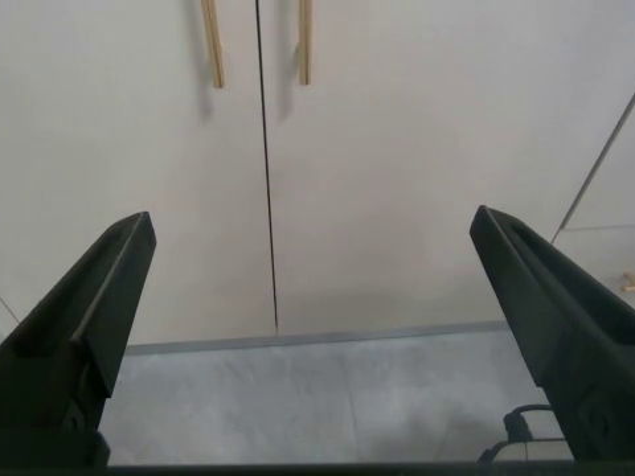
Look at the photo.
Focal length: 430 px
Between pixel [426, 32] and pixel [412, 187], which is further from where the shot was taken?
pixel [412, 187]
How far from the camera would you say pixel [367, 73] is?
41.9 centimetres
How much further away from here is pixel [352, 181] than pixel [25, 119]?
11.1 centimetres
